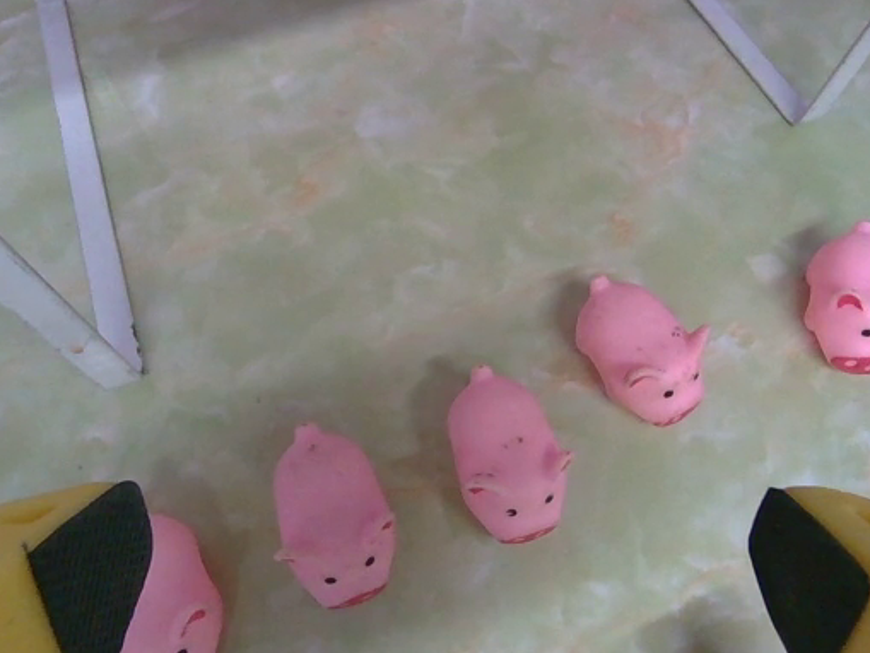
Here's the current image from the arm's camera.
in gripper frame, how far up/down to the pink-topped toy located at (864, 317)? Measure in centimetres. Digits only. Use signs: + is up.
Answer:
-4.5
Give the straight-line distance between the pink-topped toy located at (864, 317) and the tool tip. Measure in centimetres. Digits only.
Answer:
17.8
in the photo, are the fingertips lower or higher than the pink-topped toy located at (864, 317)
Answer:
lower
